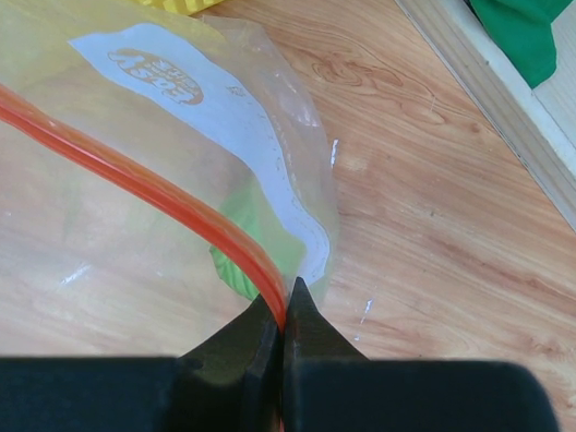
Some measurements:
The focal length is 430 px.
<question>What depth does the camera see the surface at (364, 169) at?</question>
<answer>15.0 inches</answer>
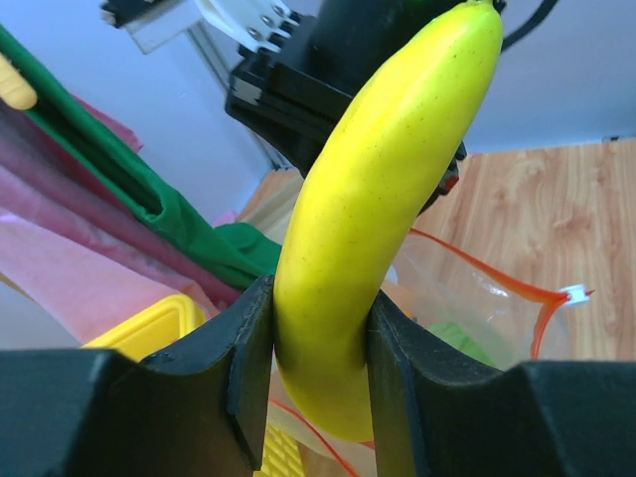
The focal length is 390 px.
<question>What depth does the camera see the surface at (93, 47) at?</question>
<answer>23.3 inches</answer>
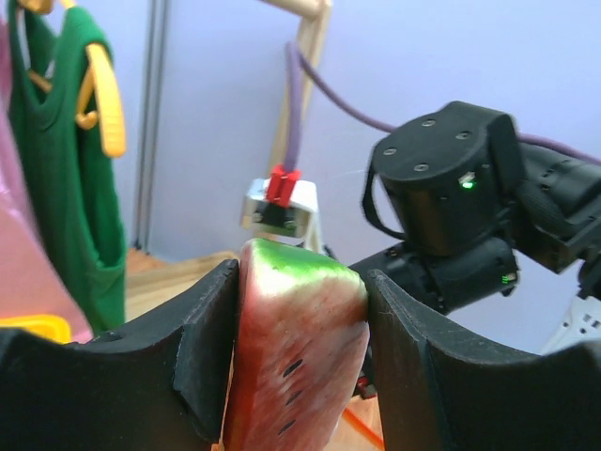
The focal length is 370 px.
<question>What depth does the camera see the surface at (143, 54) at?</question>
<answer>28.7 inches</answer>
